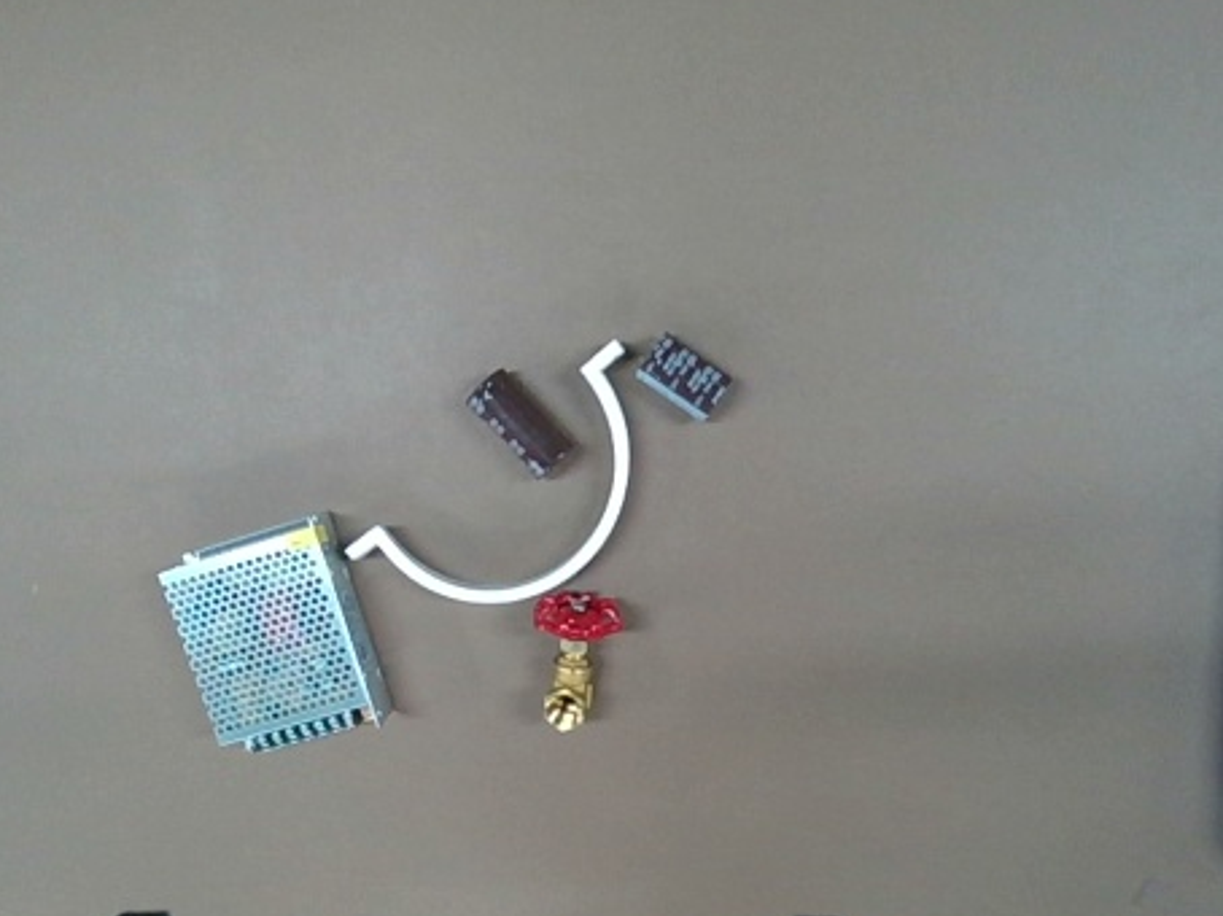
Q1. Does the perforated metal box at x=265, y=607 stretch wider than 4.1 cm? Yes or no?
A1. Yes

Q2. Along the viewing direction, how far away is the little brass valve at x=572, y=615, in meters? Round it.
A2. The z-distance from the camera to the little brass valve at x=572, y=615 is 0.59 m.

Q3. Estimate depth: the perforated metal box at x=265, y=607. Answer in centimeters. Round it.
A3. The depth of the perforated metal box at x=265, y=607 is 60 cm.

